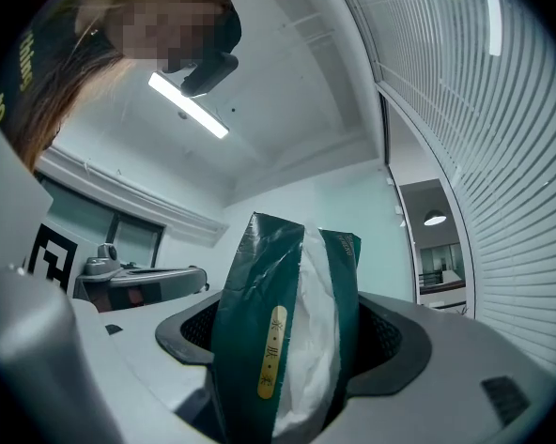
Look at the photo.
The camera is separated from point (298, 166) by 2.37 metres.
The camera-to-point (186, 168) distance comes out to 2.53 metres.
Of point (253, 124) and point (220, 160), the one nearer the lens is point (253, 124).
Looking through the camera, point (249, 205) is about 2.68 metres away.
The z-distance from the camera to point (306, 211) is 1.83 metres.
